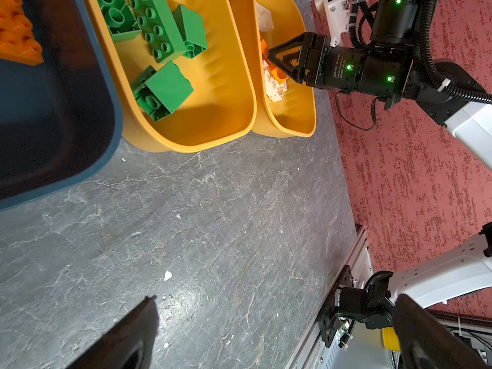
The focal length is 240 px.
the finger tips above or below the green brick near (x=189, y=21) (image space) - below
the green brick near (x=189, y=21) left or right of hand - left
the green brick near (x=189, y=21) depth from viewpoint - 279 millimetres
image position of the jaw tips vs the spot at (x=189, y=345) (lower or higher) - higher
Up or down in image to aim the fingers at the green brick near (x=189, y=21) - up
